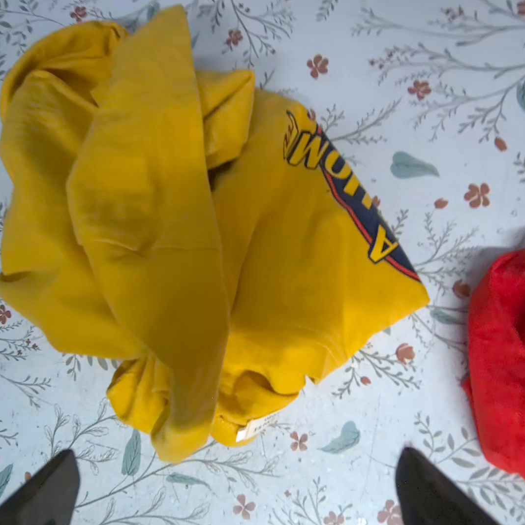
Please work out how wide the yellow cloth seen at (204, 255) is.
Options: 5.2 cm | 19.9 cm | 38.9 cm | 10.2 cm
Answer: 19.9 cm
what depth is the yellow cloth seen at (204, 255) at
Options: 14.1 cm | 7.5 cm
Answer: 14.1 cm
